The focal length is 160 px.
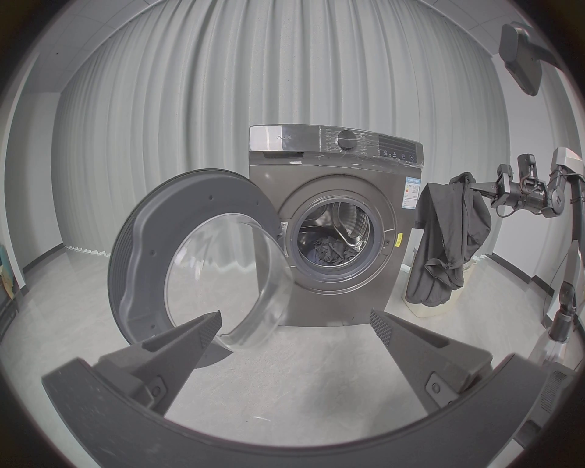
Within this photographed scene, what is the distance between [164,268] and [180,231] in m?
0.060

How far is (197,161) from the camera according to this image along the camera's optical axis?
90.1 cm

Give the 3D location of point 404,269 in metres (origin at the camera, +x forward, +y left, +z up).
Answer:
(1.128, -0.935, -0.301)

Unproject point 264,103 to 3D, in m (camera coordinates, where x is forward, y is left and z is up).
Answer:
(0.776, 0.169, 0.780)

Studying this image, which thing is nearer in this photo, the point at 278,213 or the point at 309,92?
the point at 278,213

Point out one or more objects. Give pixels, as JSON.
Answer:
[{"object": "garment", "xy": [447, 239]}]

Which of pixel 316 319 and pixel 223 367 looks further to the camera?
pixel 316 319

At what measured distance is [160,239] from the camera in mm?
182

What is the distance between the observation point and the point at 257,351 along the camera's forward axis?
57.1cm

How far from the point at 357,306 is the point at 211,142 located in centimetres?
124.4

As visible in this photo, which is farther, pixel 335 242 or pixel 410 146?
pixel 335 242

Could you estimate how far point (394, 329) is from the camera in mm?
72

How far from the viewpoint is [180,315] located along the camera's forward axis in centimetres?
21.3

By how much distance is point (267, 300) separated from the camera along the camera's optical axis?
42.0 cm

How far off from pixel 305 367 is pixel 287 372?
74 millimetres

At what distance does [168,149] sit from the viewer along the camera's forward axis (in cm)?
83.0

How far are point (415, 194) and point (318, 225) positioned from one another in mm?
465

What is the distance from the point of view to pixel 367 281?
1.939 feet
